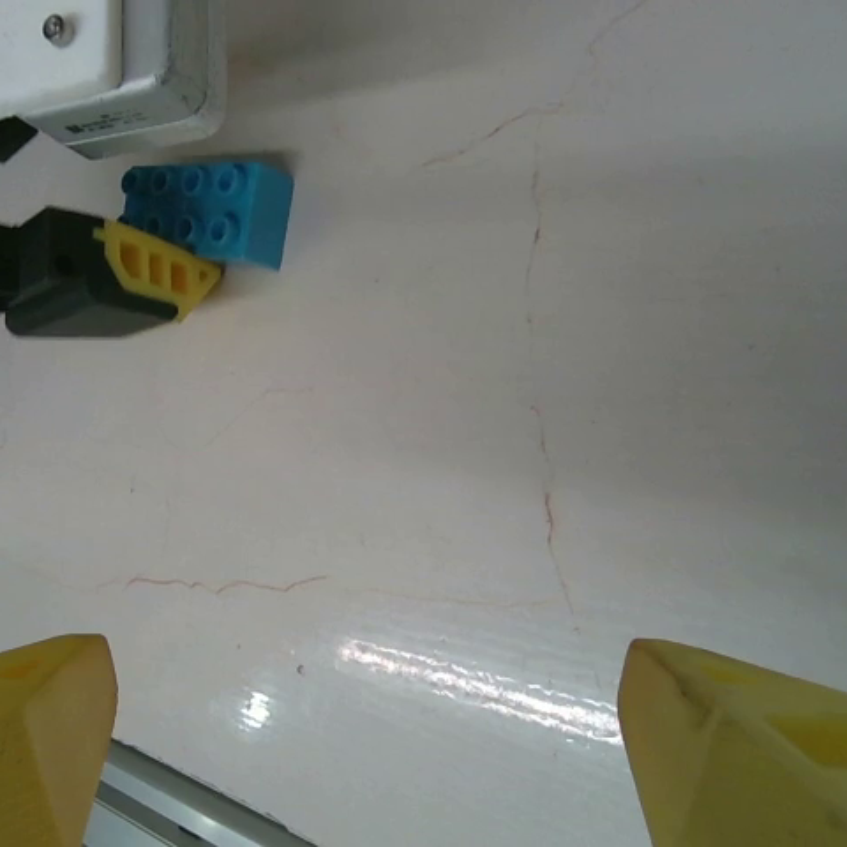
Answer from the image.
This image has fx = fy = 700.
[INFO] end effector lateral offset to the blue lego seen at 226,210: Left 2 inches
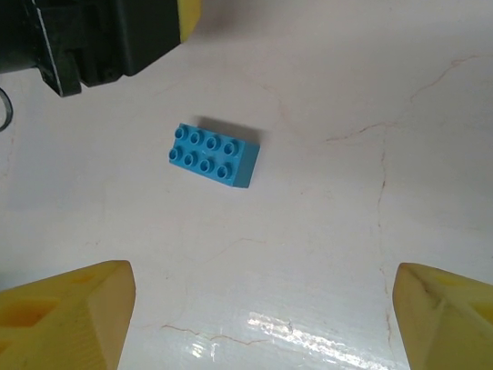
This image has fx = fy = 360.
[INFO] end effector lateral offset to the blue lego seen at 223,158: Left 1 inch
